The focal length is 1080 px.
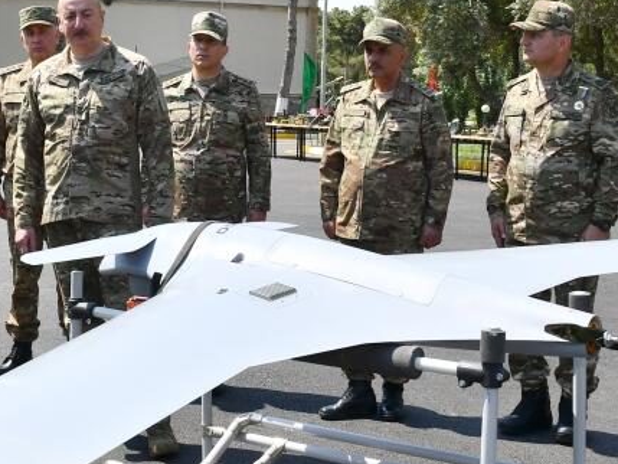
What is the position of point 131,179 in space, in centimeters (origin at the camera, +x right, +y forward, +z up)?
(-85, 513, 25)

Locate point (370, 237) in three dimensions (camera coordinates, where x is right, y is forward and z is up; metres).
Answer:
(0.32, 5.56, -0.02)

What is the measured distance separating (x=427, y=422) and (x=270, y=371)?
124 cm

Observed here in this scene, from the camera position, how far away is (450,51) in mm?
25729

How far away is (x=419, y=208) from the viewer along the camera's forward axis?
558 cm

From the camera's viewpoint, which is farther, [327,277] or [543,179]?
[543,179]

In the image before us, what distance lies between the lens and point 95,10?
16.4 feet

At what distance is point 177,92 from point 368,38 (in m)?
1.30

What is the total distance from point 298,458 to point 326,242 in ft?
7.38

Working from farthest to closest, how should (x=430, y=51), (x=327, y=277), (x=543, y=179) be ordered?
1. (x=430, y=51)
2. (x=543, y=179)
3. (x=327, y=277)

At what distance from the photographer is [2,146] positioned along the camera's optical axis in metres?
6.17

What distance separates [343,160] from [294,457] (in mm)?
1690

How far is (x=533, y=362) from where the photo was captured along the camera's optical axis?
16.5ft

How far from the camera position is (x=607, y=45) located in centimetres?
2342

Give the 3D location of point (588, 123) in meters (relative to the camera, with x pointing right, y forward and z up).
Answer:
(1.33, 5.16, 0.52)

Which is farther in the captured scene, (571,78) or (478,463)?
(571,78)

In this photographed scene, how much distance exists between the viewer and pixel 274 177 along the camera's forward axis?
19.6m

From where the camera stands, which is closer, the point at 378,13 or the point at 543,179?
the point at 543,179

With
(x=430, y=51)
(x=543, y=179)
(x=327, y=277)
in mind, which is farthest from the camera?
(x=430, y=51)

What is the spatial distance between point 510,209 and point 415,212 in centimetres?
48

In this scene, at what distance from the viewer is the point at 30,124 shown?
5298 millimetres

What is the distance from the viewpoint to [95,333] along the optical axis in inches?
85.1

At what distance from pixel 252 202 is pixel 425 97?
44.1 inches
